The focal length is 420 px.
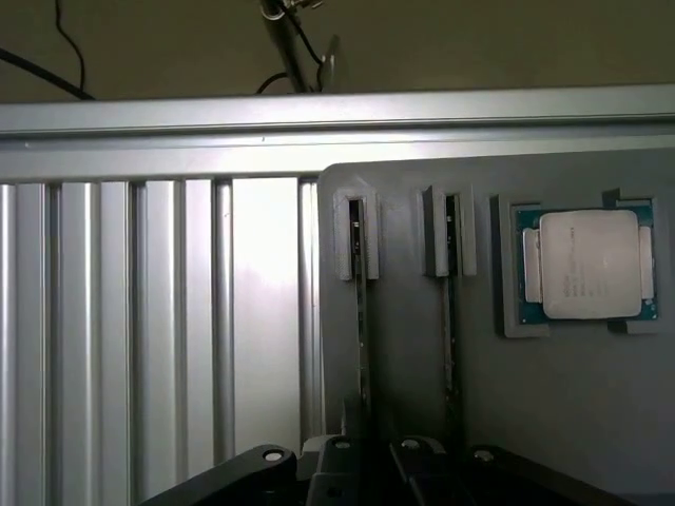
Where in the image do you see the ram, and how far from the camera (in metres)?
(360, 307), 0.166 metres

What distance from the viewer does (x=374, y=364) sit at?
0.17 m

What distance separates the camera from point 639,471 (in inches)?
6.66

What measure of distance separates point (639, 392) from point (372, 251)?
12.7 centimetres

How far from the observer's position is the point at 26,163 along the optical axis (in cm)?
19.4

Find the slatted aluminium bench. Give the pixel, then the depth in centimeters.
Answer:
[116,316], 19.3 centimeters

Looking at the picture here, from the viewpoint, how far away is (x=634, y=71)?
1.02m

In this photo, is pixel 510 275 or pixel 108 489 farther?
pixel 108 489

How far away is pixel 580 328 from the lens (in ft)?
0.56

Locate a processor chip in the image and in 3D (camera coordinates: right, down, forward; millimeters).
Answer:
(589, 264), at (97, 2, 158)

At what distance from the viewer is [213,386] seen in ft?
0.63

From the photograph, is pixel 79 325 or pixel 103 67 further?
pixel 103 67

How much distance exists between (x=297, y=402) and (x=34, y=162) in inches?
6.59

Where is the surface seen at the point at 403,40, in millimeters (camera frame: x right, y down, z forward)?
(169, -551, 1045)

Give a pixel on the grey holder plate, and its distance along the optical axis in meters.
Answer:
(570, 401), 0.170 meters

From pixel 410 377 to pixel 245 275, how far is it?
3.40 inches

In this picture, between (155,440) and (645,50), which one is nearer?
(155,440)

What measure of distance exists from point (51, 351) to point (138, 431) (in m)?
0.06

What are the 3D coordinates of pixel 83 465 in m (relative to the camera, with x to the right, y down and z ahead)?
(-0.118, 0.097, 0.191)

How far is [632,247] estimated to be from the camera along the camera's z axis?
0.16 meters

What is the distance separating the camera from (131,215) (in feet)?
0.64
